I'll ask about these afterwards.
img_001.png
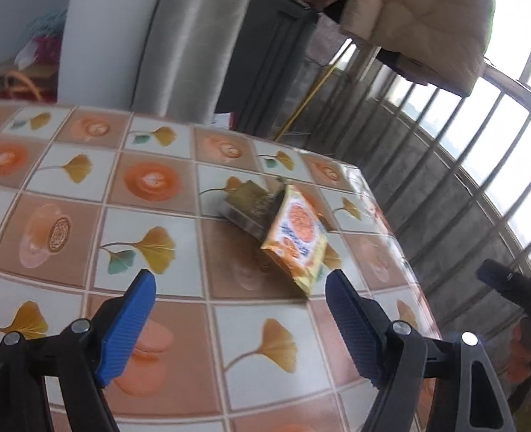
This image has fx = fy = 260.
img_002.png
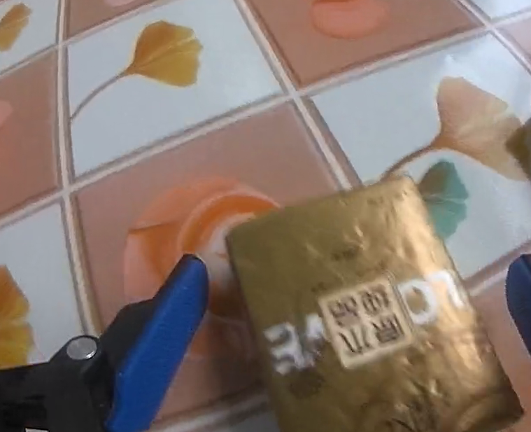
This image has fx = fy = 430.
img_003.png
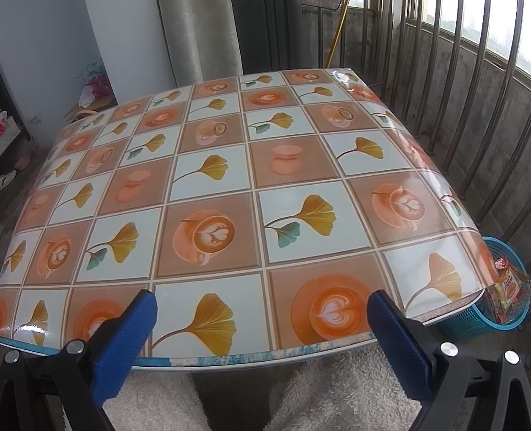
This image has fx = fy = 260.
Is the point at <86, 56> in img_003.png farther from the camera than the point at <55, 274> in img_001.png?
yep
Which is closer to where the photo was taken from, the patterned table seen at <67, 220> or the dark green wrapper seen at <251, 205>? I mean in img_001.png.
patterned table
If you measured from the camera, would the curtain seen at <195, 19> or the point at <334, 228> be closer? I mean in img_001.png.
point at <334, 228>
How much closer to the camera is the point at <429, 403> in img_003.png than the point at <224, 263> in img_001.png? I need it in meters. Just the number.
0.199
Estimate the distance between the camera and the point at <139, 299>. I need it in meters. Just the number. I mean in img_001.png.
0.088
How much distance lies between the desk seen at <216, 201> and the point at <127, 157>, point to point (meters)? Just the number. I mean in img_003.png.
0.199
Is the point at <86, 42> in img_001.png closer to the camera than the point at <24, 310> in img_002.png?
nope
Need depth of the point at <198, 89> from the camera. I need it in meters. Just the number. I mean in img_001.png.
0.749
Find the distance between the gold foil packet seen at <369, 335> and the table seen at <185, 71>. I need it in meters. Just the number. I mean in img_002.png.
0.136
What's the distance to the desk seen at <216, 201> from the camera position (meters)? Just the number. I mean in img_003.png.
0.271
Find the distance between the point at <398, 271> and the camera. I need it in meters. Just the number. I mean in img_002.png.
0.099
